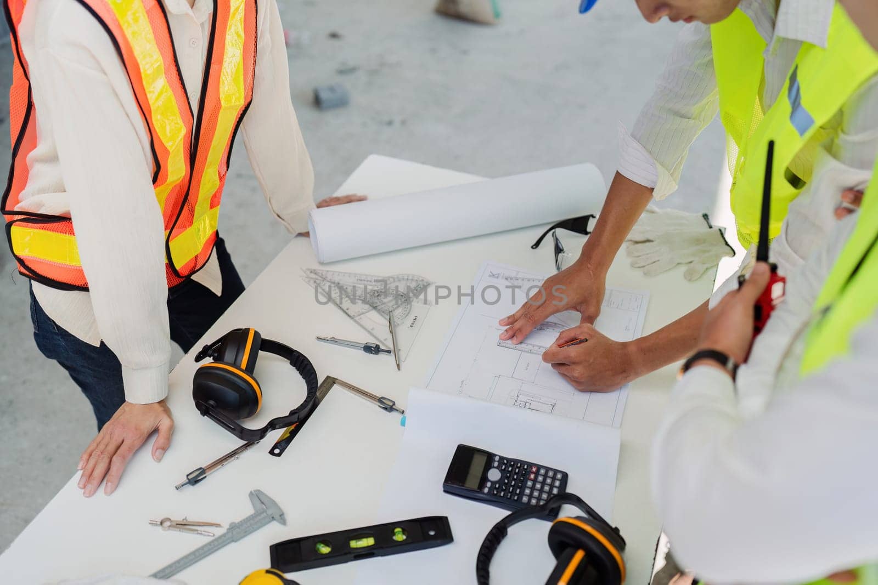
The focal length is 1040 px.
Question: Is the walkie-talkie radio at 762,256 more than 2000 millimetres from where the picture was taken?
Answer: No

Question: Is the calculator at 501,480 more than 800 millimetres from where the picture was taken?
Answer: Yes

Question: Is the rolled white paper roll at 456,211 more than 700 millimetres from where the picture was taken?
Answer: Yes

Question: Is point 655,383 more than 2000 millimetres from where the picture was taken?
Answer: No

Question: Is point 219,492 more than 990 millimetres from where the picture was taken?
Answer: Yes

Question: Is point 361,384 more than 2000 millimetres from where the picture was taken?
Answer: No

